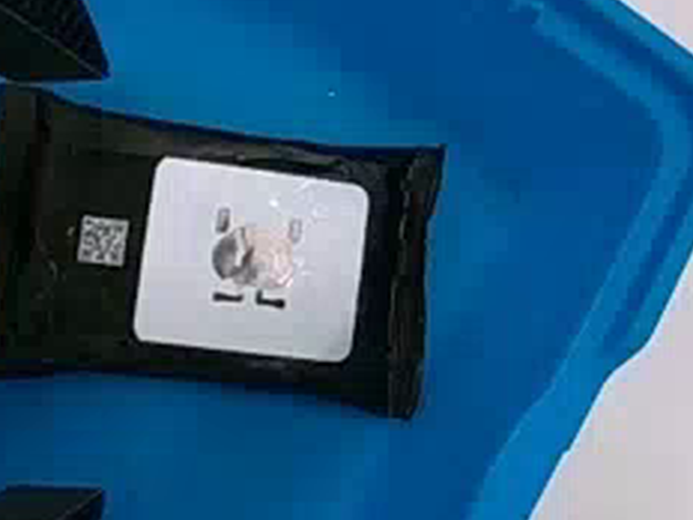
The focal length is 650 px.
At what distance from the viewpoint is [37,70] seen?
0.153m

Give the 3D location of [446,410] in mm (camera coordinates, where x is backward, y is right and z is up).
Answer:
(-201, 31, -47)

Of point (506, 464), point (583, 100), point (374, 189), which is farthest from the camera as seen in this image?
point (374, 189)

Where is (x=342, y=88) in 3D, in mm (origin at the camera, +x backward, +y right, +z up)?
(-231, -1, 61)

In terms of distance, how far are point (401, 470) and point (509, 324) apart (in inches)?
2.26

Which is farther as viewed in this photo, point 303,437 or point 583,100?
point 303,437

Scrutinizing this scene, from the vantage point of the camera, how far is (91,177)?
0.199 meters

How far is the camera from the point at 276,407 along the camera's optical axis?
0.216 metres

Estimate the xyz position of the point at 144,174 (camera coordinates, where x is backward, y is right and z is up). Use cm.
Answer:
(-20.0, -6.2, 2.6)

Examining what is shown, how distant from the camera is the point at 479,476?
0.164m

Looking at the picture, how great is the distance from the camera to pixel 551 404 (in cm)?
16.3

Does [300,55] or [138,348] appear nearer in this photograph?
[138,348]

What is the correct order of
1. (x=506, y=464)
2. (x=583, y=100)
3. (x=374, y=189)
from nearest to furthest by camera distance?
(x=506, y=464) < (x=583, y=100) < (x=374, y=189)

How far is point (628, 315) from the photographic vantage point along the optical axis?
163mm

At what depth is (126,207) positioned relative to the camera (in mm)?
198

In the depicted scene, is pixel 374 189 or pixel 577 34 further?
pixel 374 189

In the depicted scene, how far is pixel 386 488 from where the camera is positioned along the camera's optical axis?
0.204 m

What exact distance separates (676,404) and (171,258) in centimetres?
19.1

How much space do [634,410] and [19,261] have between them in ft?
0.713

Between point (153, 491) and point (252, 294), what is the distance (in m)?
0.073

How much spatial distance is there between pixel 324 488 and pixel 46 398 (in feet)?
0.310

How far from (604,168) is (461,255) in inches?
2.28

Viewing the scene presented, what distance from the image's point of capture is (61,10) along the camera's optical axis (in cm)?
14.2
